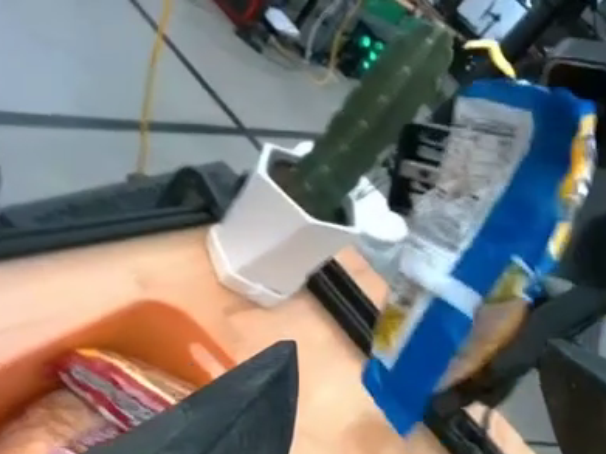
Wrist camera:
Looking at the image, does the packet at pixel column 488, row 225 sit to the right of the end effector? (yes/no) Answer: Yes.
How far must the fingertips go to be at the orange bin at pixel column 148, row 332 (centimetres)? Round it. Number only. Answer: 35
Compute the up-down displacement of the packet at pixel column 488, row 225 from the gripper's pointing axis in the tool frame. Use centimetres. Round it. Number only. Use signs: + is down. Answer: -2
Estimate depth: the packet at pixel column 488, row 225. Use centimetres. Round it. Number only. Answer: 14
